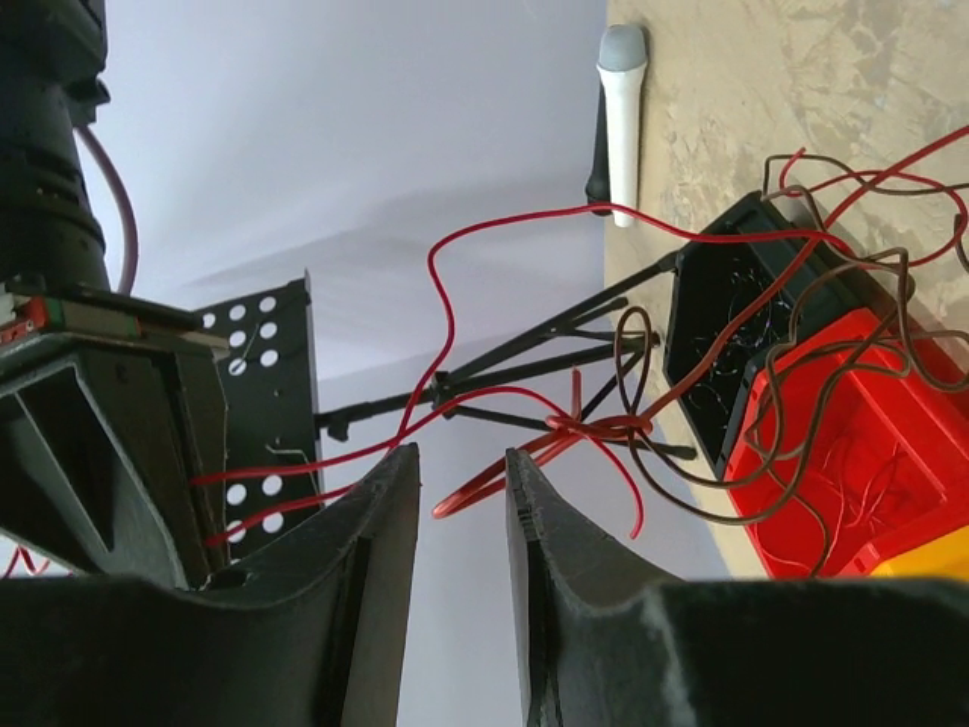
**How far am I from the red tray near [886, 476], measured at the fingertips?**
about 345 millimetres

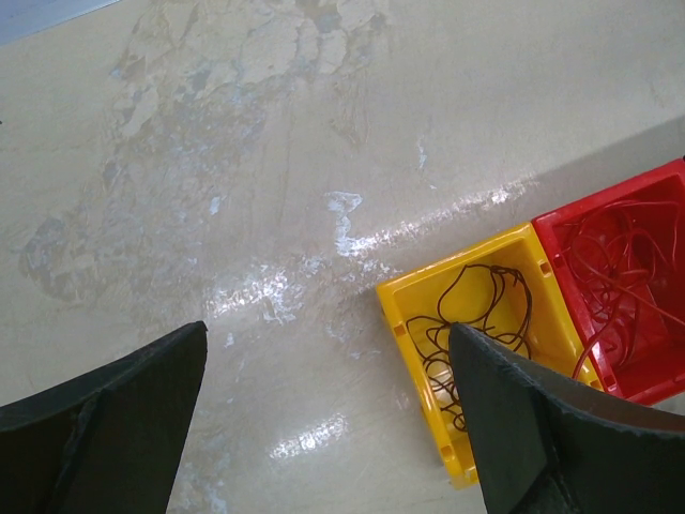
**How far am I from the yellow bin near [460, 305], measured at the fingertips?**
about 238 millimetres

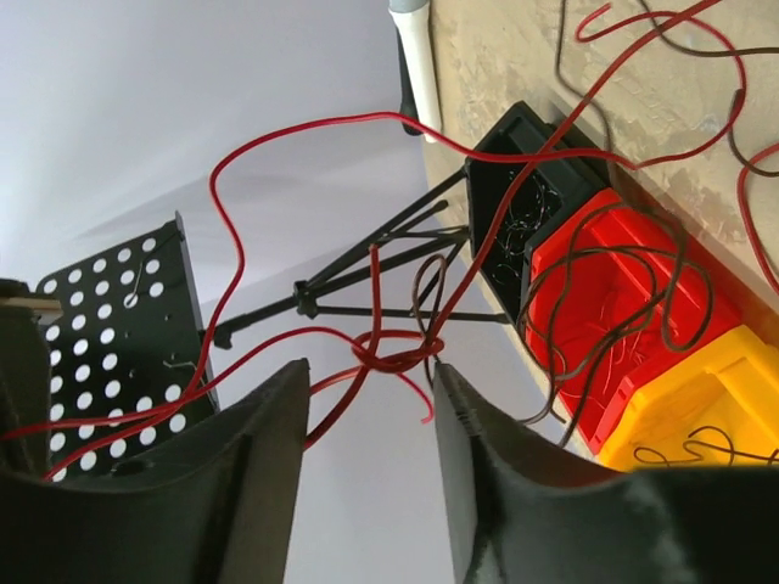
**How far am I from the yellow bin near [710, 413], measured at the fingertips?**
about 315 millimetres

